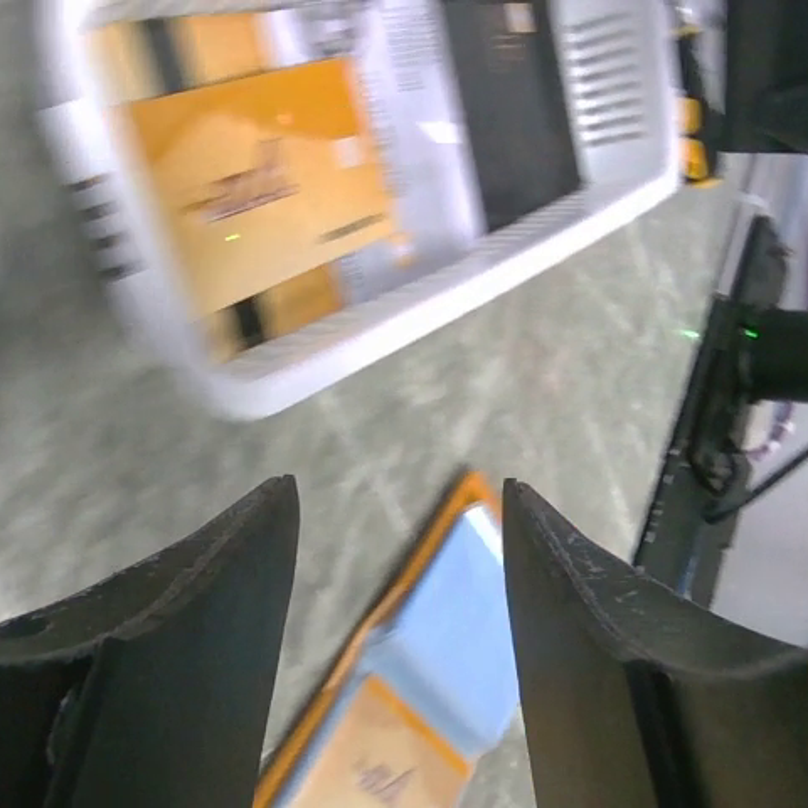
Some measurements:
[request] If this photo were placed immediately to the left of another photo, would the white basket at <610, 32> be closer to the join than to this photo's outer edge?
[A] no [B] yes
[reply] [B] yes
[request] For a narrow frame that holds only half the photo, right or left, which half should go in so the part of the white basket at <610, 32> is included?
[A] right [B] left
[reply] [A] right
